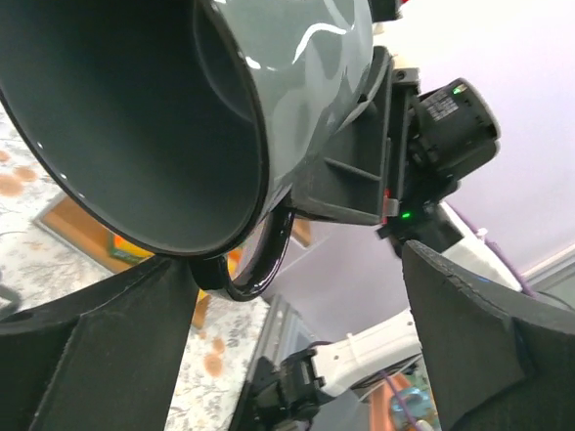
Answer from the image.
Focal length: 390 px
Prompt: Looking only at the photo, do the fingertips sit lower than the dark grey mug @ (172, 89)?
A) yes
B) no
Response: A)

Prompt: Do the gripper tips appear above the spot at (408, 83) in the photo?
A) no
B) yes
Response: A)

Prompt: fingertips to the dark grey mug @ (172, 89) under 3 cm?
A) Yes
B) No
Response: B)

